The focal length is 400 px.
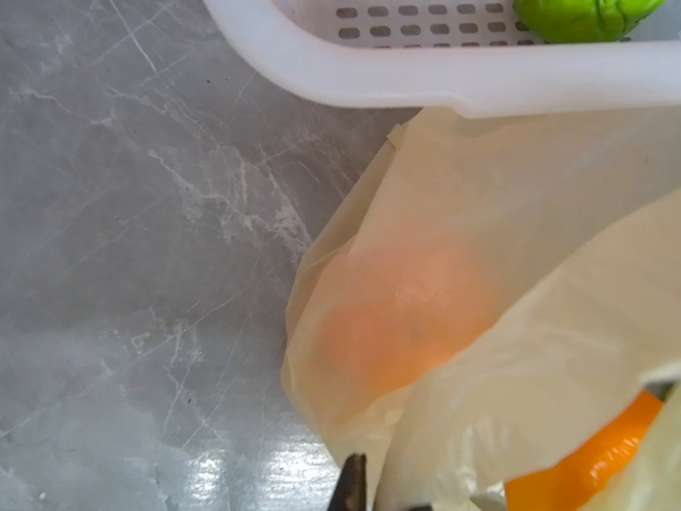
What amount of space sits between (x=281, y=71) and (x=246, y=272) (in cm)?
11.6

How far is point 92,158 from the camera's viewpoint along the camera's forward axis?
0.194 metres

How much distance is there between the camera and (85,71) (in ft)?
0.638

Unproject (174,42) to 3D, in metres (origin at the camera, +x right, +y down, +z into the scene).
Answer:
(-0.078, -0.095, 0.198)

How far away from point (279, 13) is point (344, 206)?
0.110 meters

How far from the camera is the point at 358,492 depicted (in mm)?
79

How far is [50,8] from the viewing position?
19.4cm

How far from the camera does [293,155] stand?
0.658 feet

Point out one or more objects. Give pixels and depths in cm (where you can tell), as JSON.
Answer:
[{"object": "orange", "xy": [588, 469]}, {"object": "white basket", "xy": [439, 85], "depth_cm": 10.0}]

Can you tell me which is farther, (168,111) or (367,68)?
(168,111)

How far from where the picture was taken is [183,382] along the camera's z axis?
19.4 centimetres

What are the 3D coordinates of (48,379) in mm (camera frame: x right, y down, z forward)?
(-127, 51, 191)

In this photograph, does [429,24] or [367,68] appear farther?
[429,24]

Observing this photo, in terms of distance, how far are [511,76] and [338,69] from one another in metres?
0.046

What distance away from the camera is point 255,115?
20.0 cm

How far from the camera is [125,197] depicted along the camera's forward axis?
7.67 inches

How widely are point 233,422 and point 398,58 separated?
167mm
